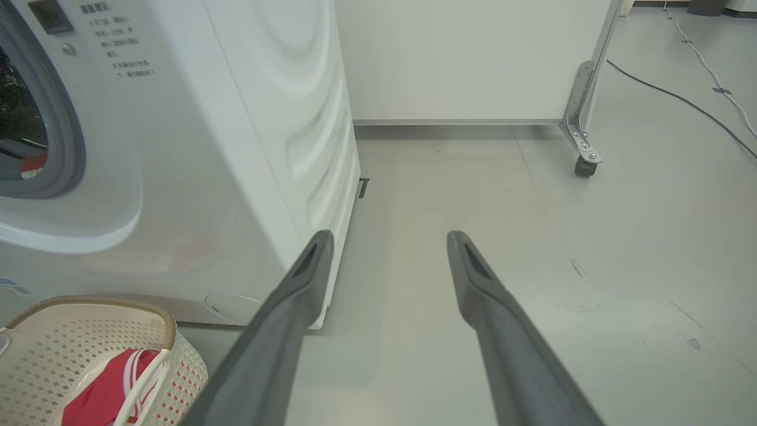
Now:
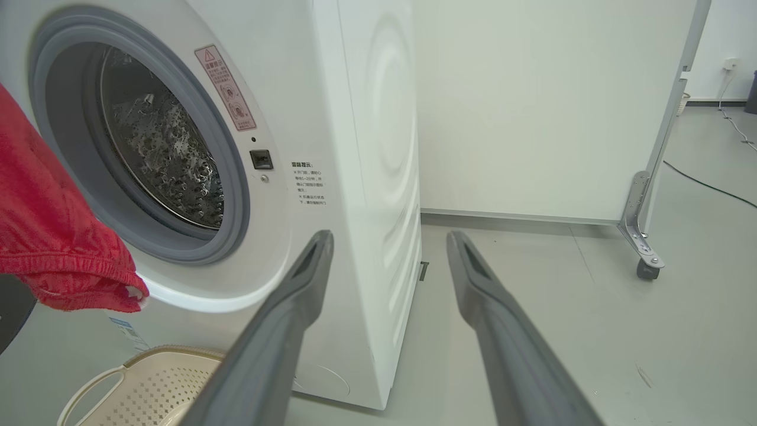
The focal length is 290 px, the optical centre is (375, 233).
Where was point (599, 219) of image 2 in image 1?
[542, 118]
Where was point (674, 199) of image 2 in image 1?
[616, 97]
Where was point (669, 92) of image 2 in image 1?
out of view
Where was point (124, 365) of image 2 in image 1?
[6, 327]
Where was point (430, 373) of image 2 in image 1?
[370, 290]
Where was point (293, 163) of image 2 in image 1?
[83, 7]
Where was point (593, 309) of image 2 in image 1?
[531, 211]
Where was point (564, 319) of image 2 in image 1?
[503, 222]
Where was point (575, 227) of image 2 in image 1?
[518, 130]
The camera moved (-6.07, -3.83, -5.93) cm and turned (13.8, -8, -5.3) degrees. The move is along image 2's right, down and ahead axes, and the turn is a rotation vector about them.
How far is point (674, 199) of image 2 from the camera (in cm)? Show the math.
In image 1: (616, 97)
Lens distortion: too large to triangulate
Depth ~ 101.1 cm
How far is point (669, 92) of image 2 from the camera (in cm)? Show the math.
In image 1: out of view, so can't triangulate
Depth ~ 62.6 cm
